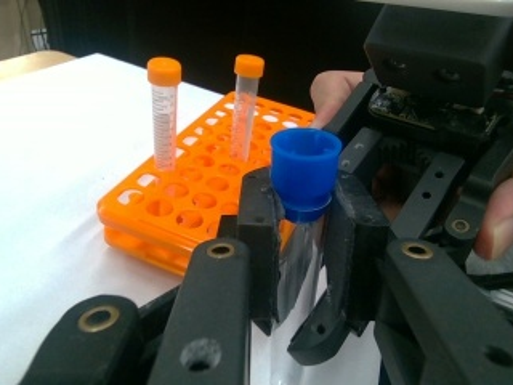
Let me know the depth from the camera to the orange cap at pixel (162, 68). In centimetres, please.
~21.6 centimetres
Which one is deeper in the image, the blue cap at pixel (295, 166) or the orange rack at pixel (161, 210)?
The orange rack
